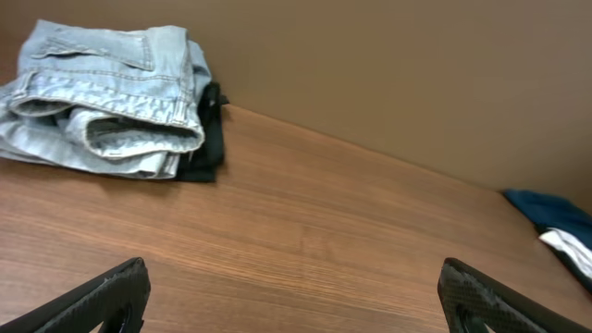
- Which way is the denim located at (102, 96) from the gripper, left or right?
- Left
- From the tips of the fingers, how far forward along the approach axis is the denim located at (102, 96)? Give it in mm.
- ~250mm
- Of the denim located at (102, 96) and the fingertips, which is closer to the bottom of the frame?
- The fingertips
